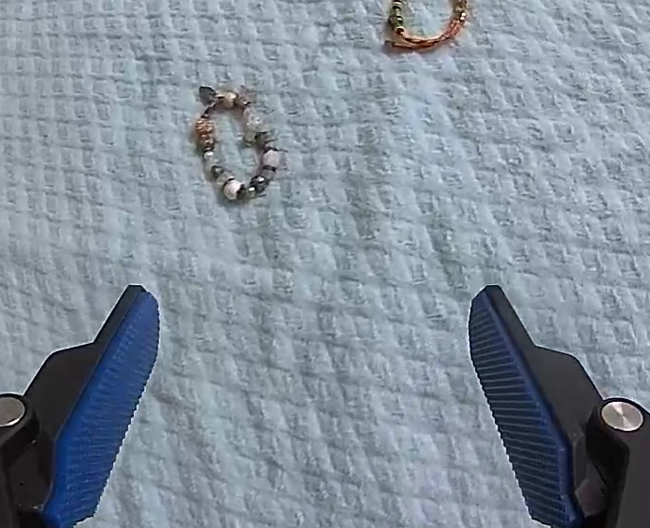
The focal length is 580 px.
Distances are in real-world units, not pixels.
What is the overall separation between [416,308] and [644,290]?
0.130 m

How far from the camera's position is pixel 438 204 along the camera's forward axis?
31.9 cm

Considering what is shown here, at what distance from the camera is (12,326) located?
0.367 meters

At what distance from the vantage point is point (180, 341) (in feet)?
1.106

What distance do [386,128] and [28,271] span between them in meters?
0.265

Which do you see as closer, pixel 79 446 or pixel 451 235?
pixel 79 446

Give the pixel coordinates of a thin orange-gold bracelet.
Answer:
[430,10]

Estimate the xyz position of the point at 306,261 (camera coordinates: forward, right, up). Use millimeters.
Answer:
(328, -11, 2)

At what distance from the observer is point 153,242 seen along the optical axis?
354mm

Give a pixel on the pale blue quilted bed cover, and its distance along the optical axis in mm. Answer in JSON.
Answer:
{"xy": [592, 136], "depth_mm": 307}

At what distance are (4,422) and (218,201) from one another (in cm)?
28.4

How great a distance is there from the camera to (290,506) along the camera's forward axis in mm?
309

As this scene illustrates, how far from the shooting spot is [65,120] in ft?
1.278

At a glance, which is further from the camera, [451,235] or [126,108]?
[126,108]

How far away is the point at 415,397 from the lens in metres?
0.304

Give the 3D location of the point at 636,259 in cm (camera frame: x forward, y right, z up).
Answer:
(29.0, 17.4, -0.3)

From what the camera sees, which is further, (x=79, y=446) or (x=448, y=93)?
(x=448, y=93)

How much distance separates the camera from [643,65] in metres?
0.306

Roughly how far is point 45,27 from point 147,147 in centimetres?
17.2

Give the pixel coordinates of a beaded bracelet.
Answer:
[238, 146]
